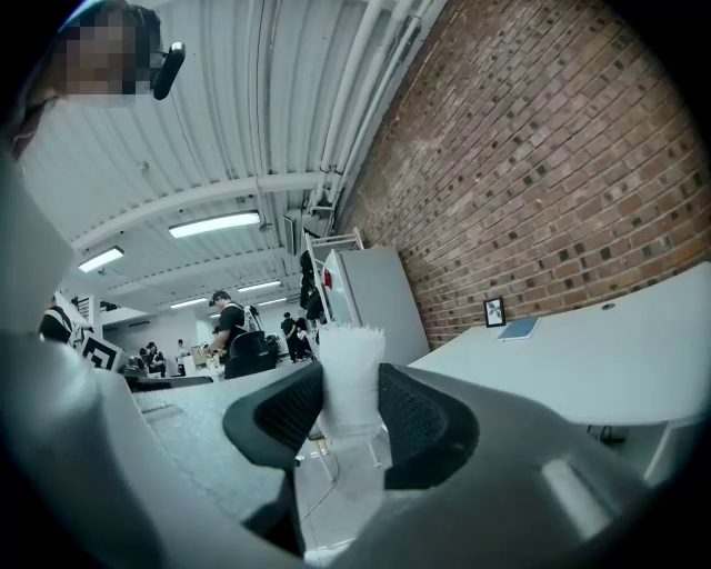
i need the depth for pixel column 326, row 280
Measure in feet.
4.5 ft
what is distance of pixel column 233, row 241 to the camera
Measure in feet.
9.0 ft
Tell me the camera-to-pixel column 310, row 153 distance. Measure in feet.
5.5 ft
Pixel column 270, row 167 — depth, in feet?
5.4 ft
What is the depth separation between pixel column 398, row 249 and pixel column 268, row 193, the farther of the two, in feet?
2.0 ft
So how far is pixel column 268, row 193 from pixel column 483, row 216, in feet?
8.0 ft
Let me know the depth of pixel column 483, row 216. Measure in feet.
2.3 ft
